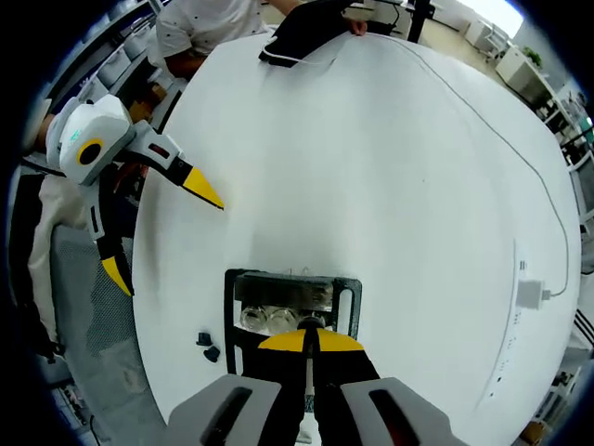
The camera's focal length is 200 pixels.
What's the distance to the surface at column 390, row 210 from the camera position?
1) 5.0 inches
2) 7.5 inches
3) 2.2 inches
4) 3.3 inches
2
What's the distance to the surface at column 395, row 184 from the camera position?
1) 7.6 inches
2) 2.1 inches
3) 14.4 inches
4) 4.0 inches
1
What's the distance to the surface at column 222, row 122 from the camera position?
1) 1.5 inches
2) 2.7 inches
3) 4.9 inches
4) 8.8 inches
4
